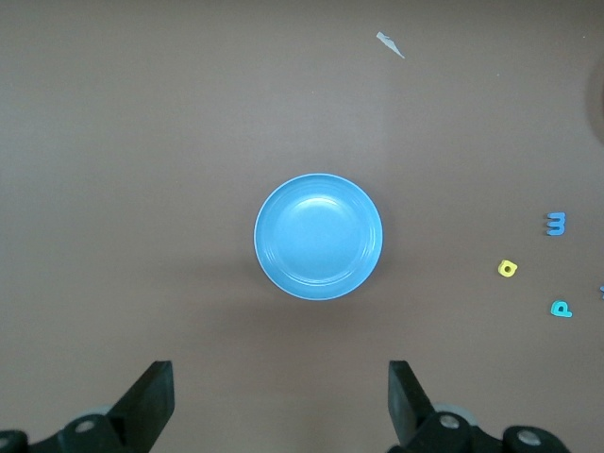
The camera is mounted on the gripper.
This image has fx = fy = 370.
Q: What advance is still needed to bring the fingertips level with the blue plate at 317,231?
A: About 42 cm.
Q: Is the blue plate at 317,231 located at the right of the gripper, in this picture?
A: Yes.
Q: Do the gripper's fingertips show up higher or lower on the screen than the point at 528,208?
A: Lower.
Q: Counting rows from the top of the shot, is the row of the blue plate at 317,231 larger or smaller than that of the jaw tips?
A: Smaller.
